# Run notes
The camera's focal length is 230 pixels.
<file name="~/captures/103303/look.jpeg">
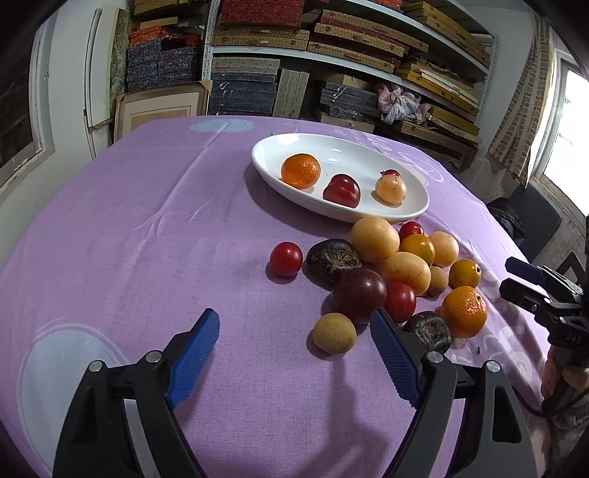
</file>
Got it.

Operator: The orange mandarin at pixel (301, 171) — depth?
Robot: Around 245 mm.
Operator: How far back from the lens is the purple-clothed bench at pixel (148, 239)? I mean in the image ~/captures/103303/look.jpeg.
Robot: It's 188 mm away.
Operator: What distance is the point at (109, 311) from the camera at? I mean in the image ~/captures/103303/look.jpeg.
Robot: The point at (109, 311) sits about 128 mm away.
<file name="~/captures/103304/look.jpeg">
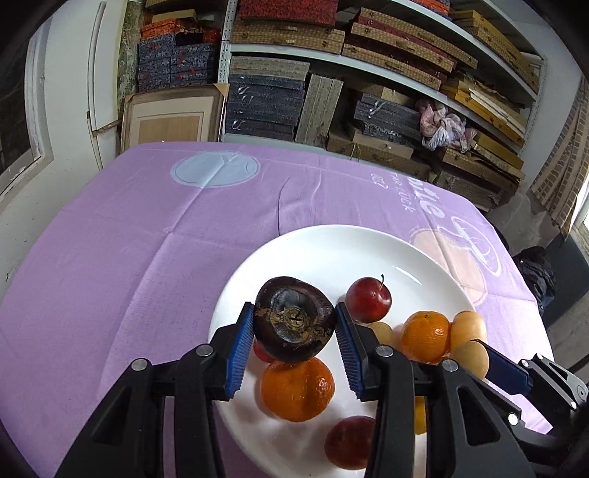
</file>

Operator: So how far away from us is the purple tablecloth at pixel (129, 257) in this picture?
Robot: Around 207 mm.
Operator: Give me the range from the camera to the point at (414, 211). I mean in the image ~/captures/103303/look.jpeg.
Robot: Roughly 256 mm from the viewpoint.
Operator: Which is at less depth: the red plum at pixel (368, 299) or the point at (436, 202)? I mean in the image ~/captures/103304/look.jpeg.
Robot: The red plum at pixel (368, 299) is closest.
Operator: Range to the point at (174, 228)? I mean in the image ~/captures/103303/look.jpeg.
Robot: 205 mm, roughly.
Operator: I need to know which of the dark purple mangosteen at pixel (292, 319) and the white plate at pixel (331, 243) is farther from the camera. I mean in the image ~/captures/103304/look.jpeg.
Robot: I think the white plate.
